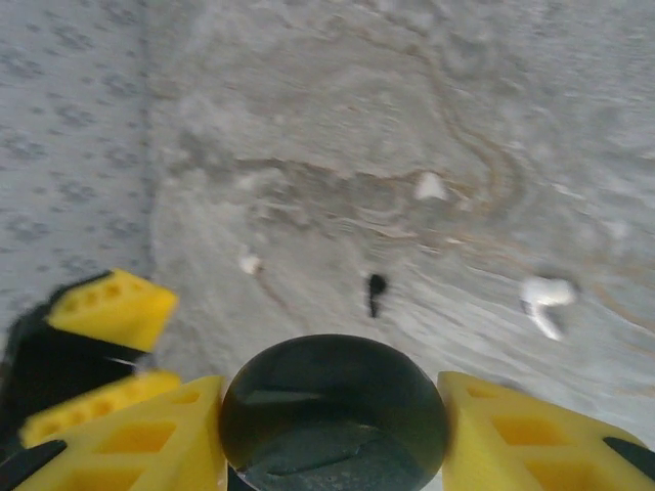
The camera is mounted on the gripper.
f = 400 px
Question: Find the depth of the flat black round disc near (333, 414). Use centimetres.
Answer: The camera is 7.2 cm from the flat black round disc near (333, 414).

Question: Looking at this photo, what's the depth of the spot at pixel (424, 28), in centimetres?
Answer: Somewhere near 25.1 cm.

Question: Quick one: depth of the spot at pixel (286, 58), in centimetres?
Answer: 35.9 cm from the camera.

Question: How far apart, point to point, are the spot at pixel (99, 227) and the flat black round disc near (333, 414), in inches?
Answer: Around 26.6 in.

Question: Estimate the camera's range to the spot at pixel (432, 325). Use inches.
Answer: Estimated at 10.1 in.

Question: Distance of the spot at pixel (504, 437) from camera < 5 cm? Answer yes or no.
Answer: no

